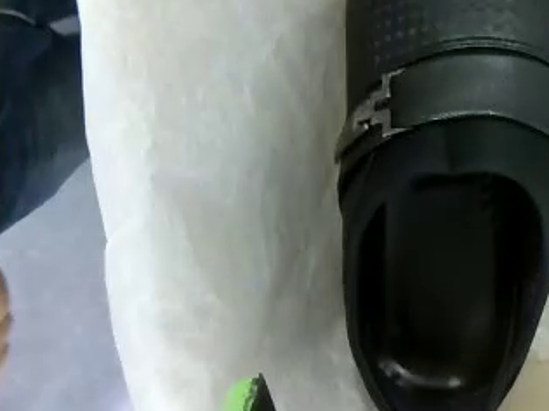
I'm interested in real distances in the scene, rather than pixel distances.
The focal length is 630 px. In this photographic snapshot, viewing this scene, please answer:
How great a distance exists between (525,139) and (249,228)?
89 mm

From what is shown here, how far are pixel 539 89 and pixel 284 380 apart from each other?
0.130 m

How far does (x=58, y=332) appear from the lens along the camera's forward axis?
1558 mm

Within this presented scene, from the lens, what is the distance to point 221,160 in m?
0.189

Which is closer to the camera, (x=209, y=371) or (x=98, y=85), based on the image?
(x=98, y=85)

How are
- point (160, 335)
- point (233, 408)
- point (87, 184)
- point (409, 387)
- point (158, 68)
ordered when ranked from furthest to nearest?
point (87, 184)
point (409, 387)
point (160, 335)
point (158, 68)
point (233, 408)

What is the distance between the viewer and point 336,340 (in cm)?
23.5

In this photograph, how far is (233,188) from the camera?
0.636 feet

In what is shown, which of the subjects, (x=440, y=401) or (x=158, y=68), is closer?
(x=158, y=68)

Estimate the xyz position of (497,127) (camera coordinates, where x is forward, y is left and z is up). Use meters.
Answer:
(0.159, -0.059, 0.021)

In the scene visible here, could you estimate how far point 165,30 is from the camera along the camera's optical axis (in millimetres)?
169

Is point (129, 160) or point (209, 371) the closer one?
point (129, 160)

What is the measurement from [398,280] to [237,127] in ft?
0.231

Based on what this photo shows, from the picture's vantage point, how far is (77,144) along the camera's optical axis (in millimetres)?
560

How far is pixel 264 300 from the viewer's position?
20.9 cm

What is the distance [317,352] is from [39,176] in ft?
1.190

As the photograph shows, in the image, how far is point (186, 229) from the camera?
18.2 centimetres

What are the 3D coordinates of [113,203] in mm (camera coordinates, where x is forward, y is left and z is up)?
(185, 48, 0)

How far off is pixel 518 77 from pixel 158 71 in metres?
0.099

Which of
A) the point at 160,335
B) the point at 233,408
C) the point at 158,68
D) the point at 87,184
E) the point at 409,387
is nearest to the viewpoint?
the point at 233,408

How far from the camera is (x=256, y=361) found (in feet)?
0.679

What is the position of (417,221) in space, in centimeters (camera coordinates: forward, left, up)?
(18.7, -4.3, -0.5)
